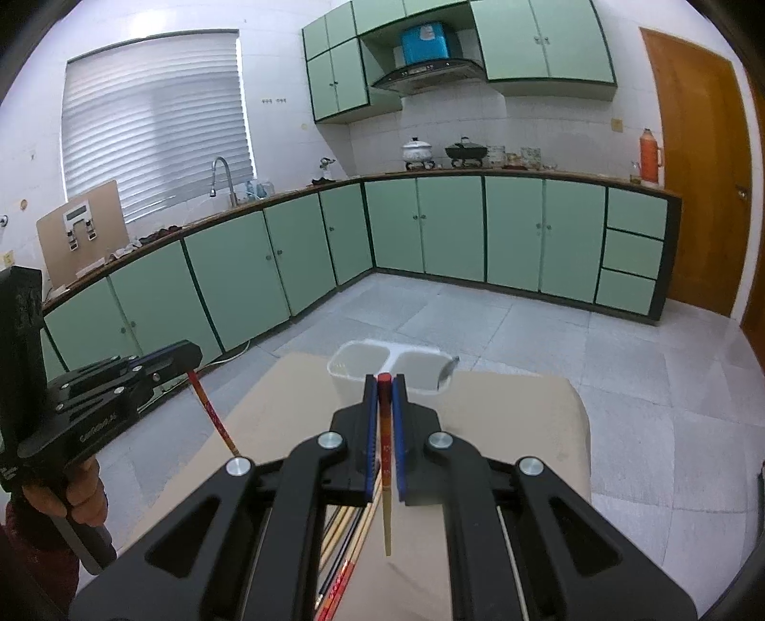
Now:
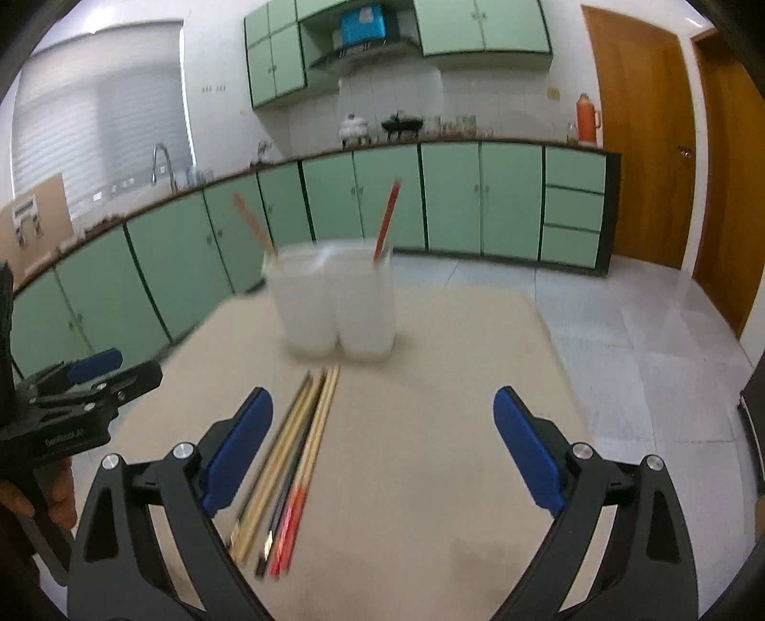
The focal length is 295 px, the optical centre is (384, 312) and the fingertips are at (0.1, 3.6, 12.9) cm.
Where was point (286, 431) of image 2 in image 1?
[342, 512]
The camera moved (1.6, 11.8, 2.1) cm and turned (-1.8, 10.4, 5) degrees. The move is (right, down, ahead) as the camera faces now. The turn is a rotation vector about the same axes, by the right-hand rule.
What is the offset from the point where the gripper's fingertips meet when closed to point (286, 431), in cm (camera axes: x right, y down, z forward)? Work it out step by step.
Match in image 1: (342, 512)
Lens distortion: too large to triangulate
Depth by eye ≈ 26.6 cm
Right of the camera ≈ -9.7 cm
Down from the camera ≈ 11.8 cm
From the fingertips = (right, down, depth) − fingertips = (-9.7, 11.8, 26.6) − (0.1, 3.6, 12.9) = (-9.8, 8.2, 13.7) cm
Between the fingers? no
